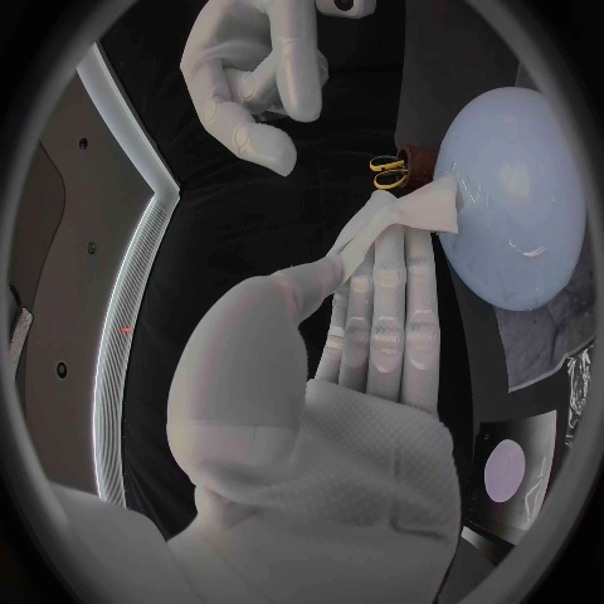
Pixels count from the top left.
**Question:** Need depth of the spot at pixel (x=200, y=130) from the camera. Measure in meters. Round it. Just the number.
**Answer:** 0.76

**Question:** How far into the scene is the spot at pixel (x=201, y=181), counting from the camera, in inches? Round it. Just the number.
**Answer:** 42

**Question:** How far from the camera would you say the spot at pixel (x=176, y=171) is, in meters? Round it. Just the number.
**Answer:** 0.98

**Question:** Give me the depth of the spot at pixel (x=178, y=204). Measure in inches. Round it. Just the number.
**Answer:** 42

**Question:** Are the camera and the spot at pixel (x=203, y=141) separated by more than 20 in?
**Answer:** Yes.

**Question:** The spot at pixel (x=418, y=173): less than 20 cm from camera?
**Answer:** No.

